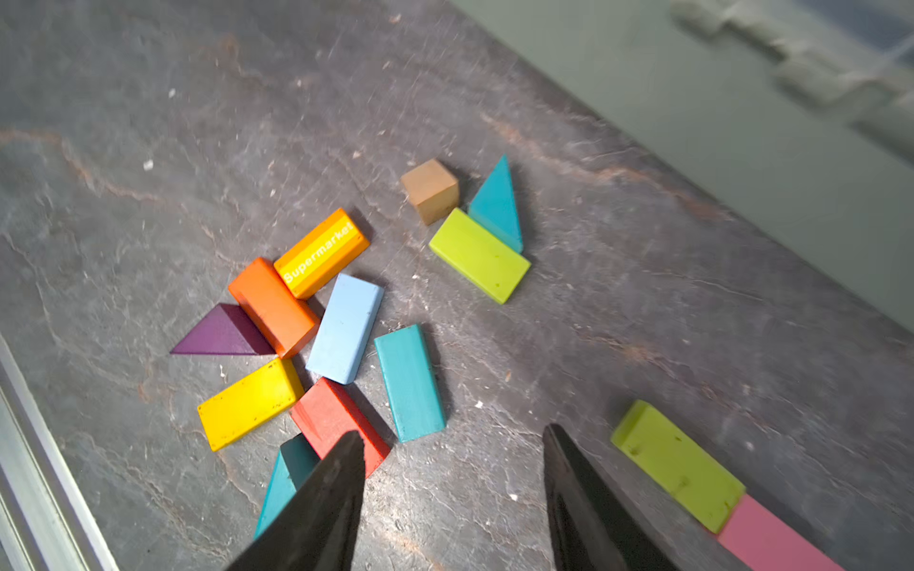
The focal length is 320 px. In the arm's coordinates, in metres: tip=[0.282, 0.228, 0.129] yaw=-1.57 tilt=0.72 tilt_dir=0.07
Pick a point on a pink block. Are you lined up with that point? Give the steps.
Pink block: pixel (757, 536)
Where the gripper would land if it went straight down: (461, 409)
Gap right in the image ≈ 0.155 m
Gap up in the image ≈ -0.054 m
Image right, in the arm's axes = (cos(yaw), sin(yaw)) = (cos(-1.57), sin(-1.57)) = (0.001, -1.000)
Image up, in the arm's axes = (-sin(yaw), cos(yaw)) = (1.000, 0.001)
Move = gap right * image right + gap up * image up = 0.155 * (0.001, -1.000) + (-0.054) * (1.000, 0.001) = (-0.054, -0.155) m
Goal = tip + move = (0.282, 0.228) + (-0.054, -0.155) = (0.228, 0.073) m
Distance to move = sqrt((-0.054)^2 + (-0.155)^2) = 0.164 m
Lined up (within 0.02 m)? 0.164 >= 0.02, so no
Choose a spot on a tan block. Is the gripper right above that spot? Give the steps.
Tan block: pixel (430, 185)
Where the gripper would land if it went straight down: (461, 409)
Gap right in the image ≈ -0.018 m
Gap up in the image ≈ 0.125 m
Image right, in the arm's axes = (cos(yaw), sin(yaw)) = (cos(-1.57), sin(-1.57)) = (0.001, -1.000)
Image up, in the arm's axes = (-sin(yaw), cos(yaw)) = (1.000, 0.001)
Move = gap right * image right + gap up * image up = -0.018 * (0.001, -1.000) + 0.125 * (1.000, 0.001) = (0.125, 0.018) m
Goal = tip + move = (0.282, 0.228) + (0.125, 0.018) = (0.407, 0.246) m
Distance to move = sqrt(0.125^2 + 0.018^2) = 0.126 m
Lined up (within 0.02 m)? 0.126 >= 0.02, so no
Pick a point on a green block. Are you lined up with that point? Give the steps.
Green block: pixel (658, 447)
Where the gripper would land if it went straight down: (461, 409)
Gap right in the image ≈ 0.110 m
Gap up in the image ≈ -0.015 m
Image right, in the arm's axes = (cos(yaw), sin(yaw)) = (cos(-1.57), sin(-1.57)) = (0.001, -1.000)
Image up, in the arm's axes = (-sin(yaw), cos(yaw)) = (1.000, 0.001)
Move = gap right * image right + gap up * image up = 0.110 * (0.001, -1.000) + (-0.015) * (1.000, 0.001) = (-0.015, -0.110) m
Goal = tip + move = (0.282, 0.228) + (-0.015, -0.110) = (0.267, 0.118) m
Distance to move = sqrt((-0.015)^2 + (-0.110)^2) = 0.111 m
Lined up (within 0.02 m)? 0.111 >= 0.02, so no
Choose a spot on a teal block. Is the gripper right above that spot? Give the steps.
Teal block: pixel (493, 209)
Where the gripper would land if it went straight down: (461, 409)
Gap right in the image ≈ 0.020 m
Gap up in the image ≈ 0.110 m
Image right, in the arm's axes = (cos(yaw), sin(yaw)) = (cos(-1.57), sin(-1.57)) = (0.001, -1.000)
Image up, in the arm's axes = (-sin(yaw), cos(yaw)) = (1.000, 0.001)
Move = gap right * image right + gap up * image up = 0.020 * (0.001, -1.000) + 0.110 * (1.000, 0.001) = (0.110, -0.020) m
Goal = tip + move = (0.282, 0.228) + (0.110, -0.020) = (0.392, 0.208) m
Distance to move = sqrt(0.110^2 + (-0.020)^2) = 0.112 m
Lined up (within 0.02 m)? 0.112 >= 0.02, so no
